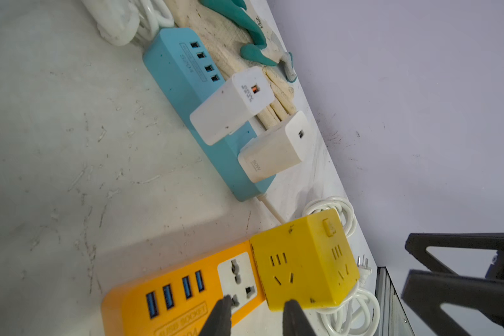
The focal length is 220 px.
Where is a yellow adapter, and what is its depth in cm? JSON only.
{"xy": [307, 269], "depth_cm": 15.3}
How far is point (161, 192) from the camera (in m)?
0.172
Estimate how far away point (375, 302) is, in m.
0.279
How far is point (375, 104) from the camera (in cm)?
47.0
